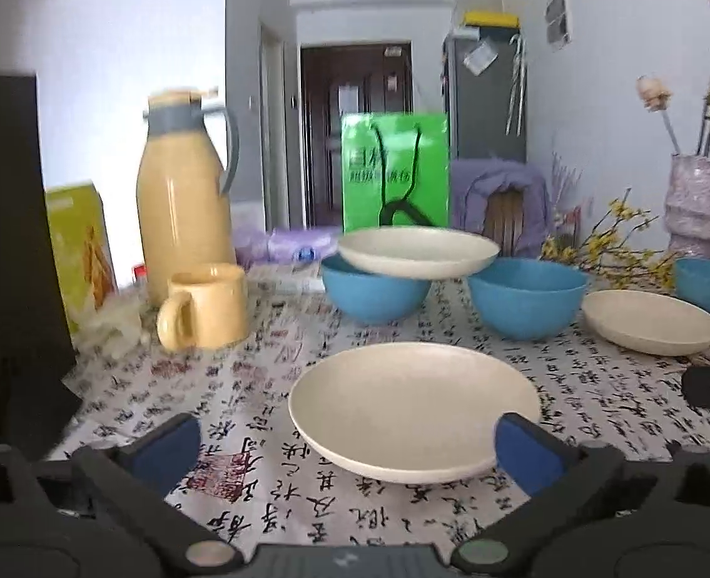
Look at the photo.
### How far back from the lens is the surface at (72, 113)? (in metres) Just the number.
2.77

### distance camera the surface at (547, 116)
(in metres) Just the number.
2.57

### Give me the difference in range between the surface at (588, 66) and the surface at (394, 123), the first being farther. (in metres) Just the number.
1.15

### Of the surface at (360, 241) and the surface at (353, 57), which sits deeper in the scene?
surface at (353, 57)

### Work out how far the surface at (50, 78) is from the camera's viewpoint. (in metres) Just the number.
2.69

